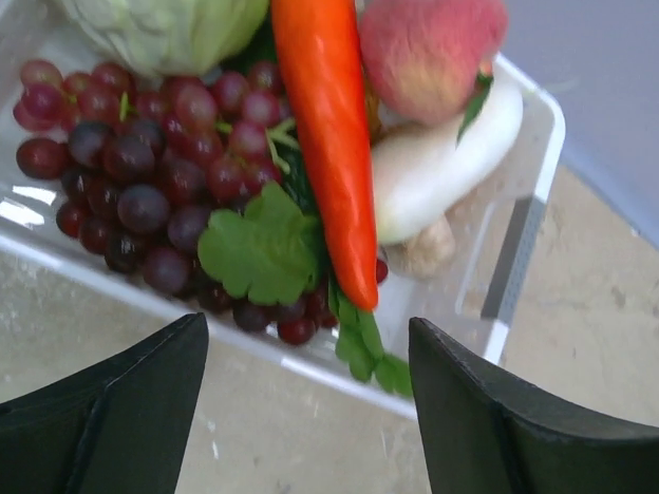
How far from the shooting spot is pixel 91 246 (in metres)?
0.20

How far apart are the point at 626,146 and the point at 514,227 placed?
192 millimetres

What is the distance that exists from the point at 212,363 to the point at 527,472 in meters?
0.23

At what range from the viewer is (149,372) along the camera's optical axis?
9.8 cm

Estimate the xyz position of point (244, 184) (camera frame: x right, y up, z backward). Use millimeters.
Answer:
(-40, 29, -212)

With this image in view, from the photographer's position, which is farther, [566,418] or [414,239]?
[414,239]

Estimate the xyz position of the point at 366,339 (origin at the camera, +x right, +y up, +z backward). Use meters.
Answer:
(0.019, -0.047, -0.233)

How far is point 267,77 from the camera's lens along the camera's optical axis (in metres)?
0.23

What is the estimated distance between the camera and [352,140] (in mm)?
221

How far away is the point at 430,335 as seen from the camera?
122mm

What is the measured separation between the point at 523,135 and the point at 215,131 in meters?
0.19

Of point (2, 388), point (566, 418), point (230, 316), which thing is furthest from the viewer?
point (2, 388)

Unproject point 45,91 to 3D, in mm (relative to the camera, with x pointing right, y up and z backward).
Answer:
(-131, 72, -209)

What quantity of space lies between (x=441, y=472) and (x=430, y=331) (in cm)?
3.6

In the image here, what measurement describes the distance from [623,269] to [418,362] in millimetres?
388

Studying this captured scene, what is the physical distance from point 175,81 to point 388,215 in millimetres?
125

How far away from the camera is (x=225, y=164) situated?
0.696ft

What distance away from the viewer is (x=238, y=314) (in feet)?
0.66

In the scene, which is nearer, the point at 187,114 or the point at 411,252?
the point at 187,114

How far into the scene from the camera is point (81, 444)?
2.82 inches

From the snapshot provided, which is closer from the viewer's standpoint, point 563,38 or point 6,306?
point 6,306

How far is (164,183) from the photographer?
19.6 cm

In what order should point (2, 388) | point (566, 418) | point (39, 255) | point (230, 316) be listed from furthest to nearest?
1. point (2, 388)
2. point (230, 316)
3. point (39, 255)
4. point (566, 418)
